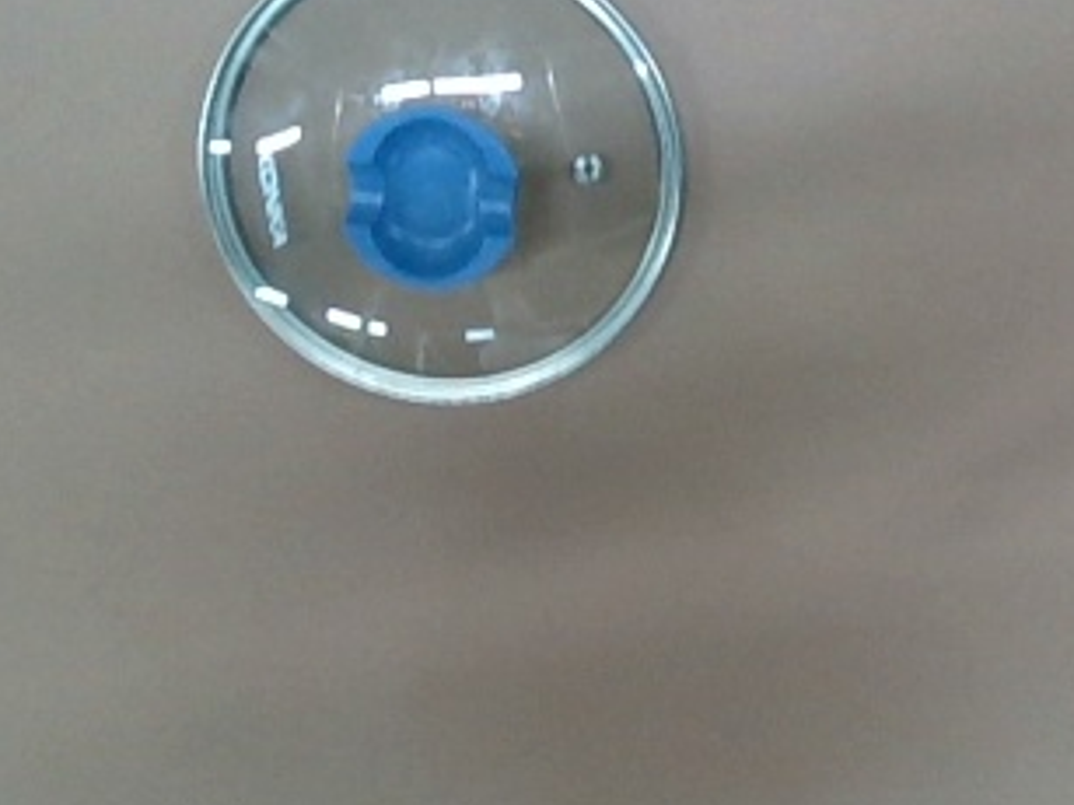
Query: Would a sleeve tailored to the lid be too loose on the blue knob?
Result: Yes
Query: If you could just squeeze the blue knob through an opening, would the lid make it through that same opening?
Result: No
